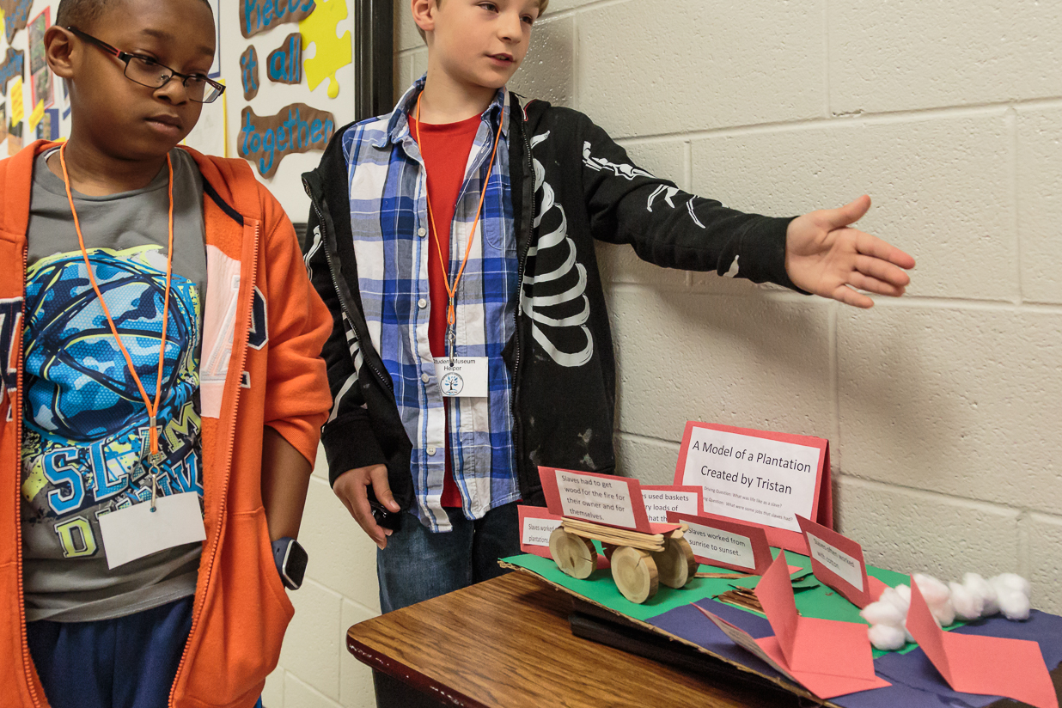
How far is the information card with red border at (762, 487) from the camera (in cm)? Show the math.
Edge pixels: (674, 482), (831, 482)
Real span ~ 19.4 cm
Span in pixels = 831 - 674 = 157 px
Focal length ~ 840 px
Distance = focal length * real span / span in pixels = 840 * 19.4 / 157 = 103.8 cm
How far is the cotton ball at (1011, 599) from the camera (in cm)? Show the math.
Edge pixels: (1009, 573), (1009, 619)
Real span ~ 4.3 cm
Span in pixels = 619 - 573 = 46 px
Distance = focal length * real span / span in pixels = 840 * 4.3 / 46 = 78.5 cm
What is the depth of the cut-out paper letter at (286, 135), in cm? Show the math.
Edge pixels: (238, 134), (333, 134)
Real span ~ 20.9 cm
Span in pixels = 333 - 238 = 95 px
Distance = focal length * real span / span in pixels = 840 * 20.9 / 95 = 184.8 cm
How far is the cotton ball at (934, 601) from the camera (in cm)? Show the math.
Edge pixels: (920, 573), (950, 625)
Real span ~ 5.5 cm
Span in pixels = sqrt((950 - 920)**2 + (625 - 573)**2) = 60 px
Distance = focal length * real span / span in pixels = 840 * 5.5 / 60 = 77.0 cm
